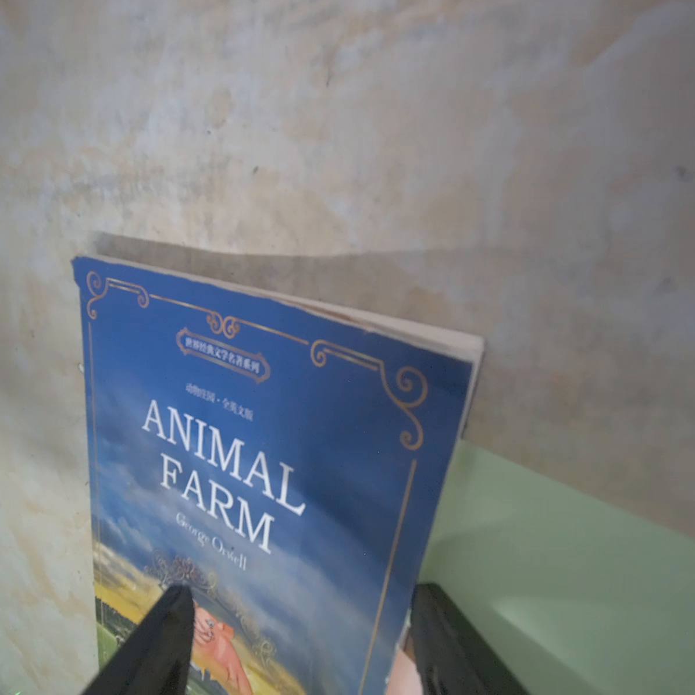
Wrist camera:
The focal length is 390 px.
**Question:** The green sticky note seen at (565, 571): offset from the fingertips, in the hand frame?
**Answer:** 6.5 cm right, 0.1 cm up and 0.3 cm forward

